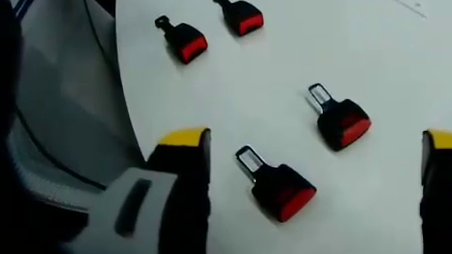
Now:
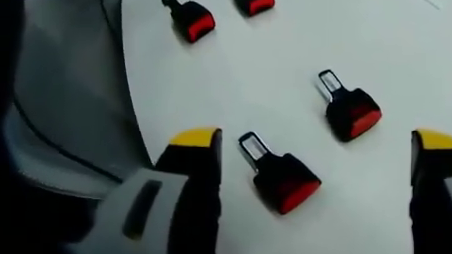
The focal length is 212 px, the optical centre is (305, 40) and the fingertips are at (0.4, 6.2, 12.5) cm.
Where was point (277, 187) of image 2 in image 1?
[275, 196]
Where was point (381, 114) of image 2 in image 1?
[370, 122]
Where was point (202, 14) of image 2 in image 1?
[194, 36]
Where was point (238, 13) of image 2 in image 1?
[229, 33]
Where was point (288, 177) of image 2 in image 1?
[284, 186]
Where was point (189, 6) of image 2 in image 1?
[182, 28]
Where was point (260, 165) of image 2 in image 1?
[257, 176]
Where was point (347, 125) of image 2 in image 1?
[338, 135]
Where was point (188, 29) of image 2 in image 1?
[181, 51]
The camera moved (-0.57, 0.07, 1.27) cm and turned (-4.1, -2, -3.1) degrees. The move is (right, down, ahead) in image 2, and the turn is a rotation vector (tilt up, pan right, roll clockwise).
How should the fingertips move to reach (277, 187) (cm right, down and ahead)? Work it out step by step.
Same point in image 1: (275, 196)
Lens distortion: too large to triangulate
Depth ≈ 15.0 cm
Right of the camera ≈ -2.4 cm
Down from the camera ≈ 12.7 cm
Offset = (right, down, depth) - fingertips = (-2.4, 12.7, 15.0) - (0.4, 6.2, 12.5) = (-2.8, 6.5, 2.5) cm
Between the fingers? no
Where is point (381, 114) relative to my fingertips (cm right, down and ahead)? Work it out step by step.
Same point in image 1: (370, 122)
Lens distortion: too large to triangulate
Depth ≈ 21.4 cm
Right of the camera ≈ 8.4 cm
Down from the camera ≈ 8.3 cm
Offset = (right, down, depth) - fingertips = (8.4, 8.3, 21.4) - (0.4, 6.2, 12.5) = (8.0, 2.1, 8.9) cm
Between the fingers? no
